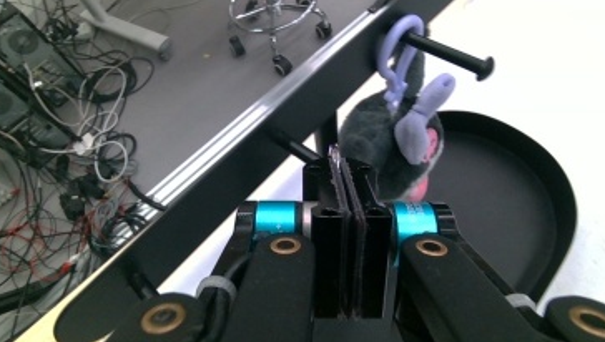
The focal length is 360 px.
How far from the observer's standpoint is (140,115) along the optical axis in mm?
1265

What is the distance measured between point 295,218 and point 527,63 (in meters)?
0.36

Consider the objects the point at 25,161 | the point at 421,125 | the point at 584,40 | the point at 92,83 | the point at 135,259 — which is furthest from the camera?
the point at 92,83

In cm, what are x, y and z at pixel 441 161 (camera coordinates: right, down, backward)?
(12.0, -0.8, -31.3)

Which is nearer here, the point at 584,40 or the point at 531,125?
the point at 531,125

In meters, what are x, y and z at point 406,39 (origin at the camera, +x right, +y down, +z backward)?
(0.041, -0.052, -0.142)

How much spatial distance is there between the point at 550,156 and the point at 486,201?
5.6 centimetres

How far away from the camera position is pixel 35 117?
1116 mm

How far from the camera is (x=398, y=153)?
0.18 metres

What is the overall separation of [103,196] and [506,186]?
113.1 centimetres

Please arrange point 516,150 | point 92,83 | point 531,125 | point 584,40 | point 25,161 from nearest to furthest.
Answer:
point 516,150 → point 531,125 → point 584,40 → point 25,161 → point 92,83

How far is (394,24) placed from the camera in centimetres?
13.9

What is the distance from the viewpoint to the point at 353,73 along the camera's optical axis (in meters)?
0.14

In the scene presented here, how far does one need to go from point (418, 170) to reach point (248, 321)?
15.6cm

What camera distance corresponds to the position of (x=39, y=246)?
3.560ft

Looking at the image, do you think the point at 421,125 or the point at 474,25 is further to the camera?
the point at 474,25

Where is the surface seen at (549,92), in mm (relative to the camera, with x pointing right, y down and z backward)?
(229, -73, -333)

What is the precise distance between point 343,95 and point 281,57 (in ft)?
3.94

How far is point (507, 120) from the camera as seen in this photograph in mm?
325

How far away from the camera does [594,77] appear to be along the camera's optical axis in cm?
33.3

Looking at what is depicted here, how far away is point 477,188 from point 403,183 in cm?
14.3

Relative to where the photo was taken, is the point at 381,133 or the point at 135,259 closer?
the point at 135,259

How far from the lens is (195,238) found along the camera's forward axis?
4.82 inches
